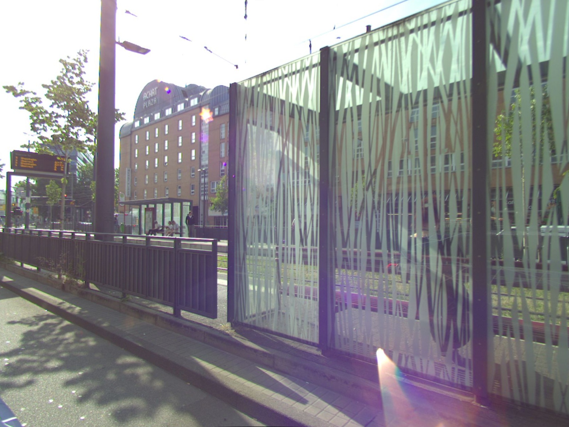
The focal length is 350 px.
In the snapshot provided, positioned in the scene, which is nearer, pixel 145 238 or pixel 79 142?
pixel 145 238

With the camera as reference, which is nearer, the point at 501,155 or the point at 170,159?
the point at 501,155

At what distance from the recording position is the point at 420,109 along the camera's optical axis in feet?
8.78

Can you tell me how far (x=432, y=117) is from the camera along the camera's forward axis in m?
2.60

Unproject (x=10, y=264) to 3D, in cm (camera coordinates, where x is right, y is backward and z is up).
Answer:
(-750, -926, -137)

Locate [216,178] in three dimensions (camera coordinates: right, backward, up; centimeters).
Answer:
(-1040, -5294, 514)

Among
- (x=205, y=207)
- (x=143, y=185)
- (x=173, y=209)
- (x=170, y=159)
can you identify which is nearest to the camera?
(x=173, y=209)

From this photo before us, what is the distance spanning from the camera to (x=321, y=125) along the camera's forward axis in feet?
10.4

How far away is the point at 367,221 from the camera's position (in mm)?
2845

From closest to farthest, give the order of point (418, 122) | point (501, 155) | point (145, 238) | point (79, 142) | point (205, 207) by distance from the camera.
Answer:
point (501, 155), point (418, 122), point (145, 238), point (79, 142), point (205, 207)

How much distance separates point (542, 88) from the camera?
2.22 metres

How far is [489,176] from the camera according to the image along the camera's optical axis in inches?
91.9

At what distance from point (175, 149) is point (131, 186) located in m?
16.5

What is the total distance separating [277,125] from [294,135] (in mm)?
290

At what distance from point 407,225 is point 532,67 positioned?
1230mm

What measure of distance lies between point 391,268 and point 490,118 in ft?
32.5

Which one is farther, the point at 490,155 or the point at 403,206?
the point at 403,206

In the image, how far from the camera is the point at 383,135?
2775 millimetres

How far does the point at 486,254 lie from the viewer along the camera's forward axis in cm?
250

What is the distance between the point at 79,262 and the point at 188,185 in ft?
174

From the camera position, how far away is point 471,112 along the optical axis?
2.43 metres

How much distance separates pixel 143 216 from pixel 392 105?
70050 millimetres

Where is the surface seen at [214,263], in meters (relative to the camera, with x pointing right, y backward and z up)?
(-2.60, -12.99, -1.80)
